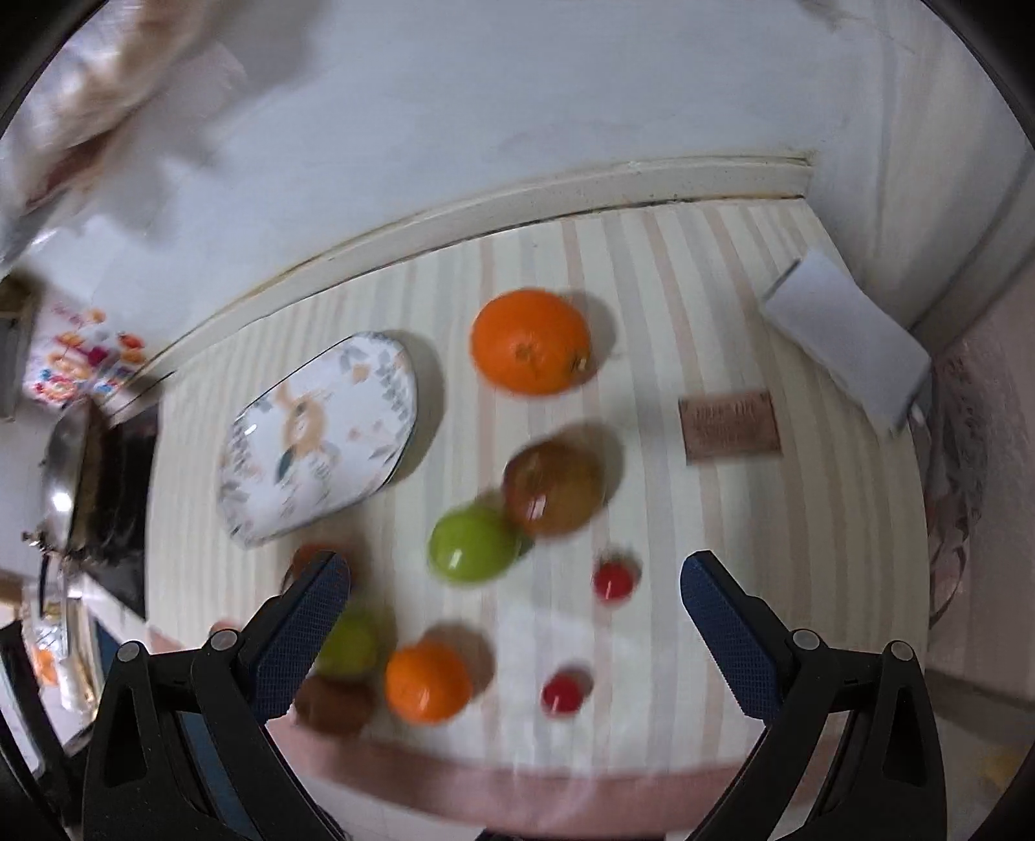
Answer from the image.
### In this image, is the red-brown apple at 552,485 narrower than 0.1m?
Yes

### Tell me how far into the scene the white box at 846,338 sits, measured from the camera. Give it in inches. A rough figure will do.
Approximately 9in

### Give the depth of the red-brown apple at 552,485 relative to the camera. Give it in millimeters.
Approximately 222mm

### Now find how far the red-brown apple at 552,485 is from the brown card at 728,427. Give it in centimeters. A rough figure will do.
Approximately 13cm

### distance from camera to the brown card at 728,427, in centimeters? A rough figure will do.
Approximately 25cm

